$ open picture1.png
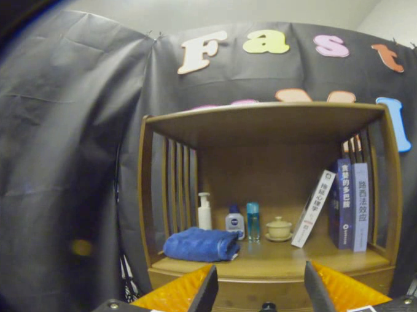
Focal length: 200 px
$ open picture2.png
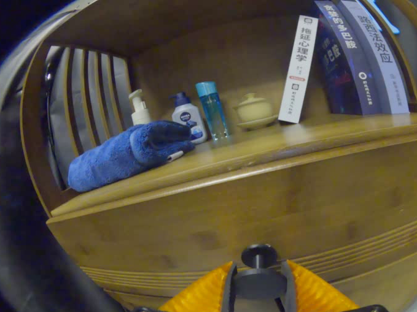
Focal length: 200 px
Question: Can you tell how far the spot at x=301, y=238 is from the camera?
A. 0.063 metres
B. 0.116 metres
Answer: B.

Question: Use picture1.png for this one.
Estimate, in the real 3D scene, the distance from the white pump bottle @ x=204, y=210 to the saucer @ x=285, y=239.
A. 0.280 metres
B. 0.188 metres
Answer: A.

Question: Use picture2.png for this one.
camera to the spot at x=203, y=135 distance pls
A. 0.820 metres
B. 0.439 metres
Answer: B.

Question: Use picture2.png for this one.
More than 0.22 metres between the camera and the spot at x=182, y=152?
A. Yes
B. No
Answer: A.

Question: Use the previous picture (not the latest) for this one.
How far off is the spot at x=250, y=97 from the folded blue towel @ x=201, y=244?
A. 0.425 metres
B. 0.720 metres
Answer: B.

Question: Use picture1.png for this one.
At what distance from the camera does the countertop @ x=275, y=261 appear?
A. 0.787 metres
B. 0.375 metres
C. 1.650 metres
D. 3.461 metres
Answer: B.

